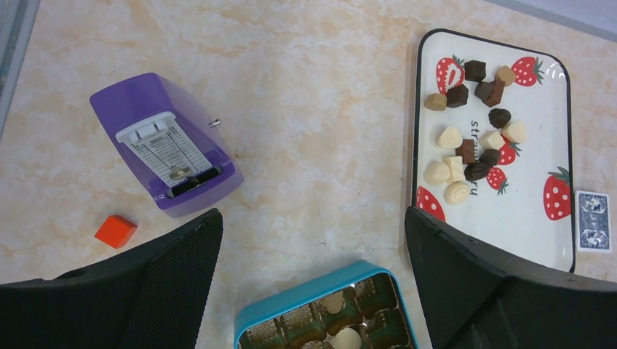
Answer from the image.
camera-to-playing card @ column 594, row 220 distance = 46.4 centimeters
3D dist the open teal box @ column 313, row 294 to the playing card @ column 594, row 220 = 44.5 centimeters
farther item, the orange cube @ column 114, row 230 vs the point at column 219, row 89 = the point at column 219, row 89
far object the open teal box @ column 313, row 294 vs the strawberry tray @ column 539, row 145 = the strawberry tray
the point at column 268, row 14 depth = 40.6 centimeters
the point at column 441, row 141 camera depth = 42.0 centimeters
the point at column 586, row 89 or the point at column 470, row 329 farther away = the point at column 586, row 89
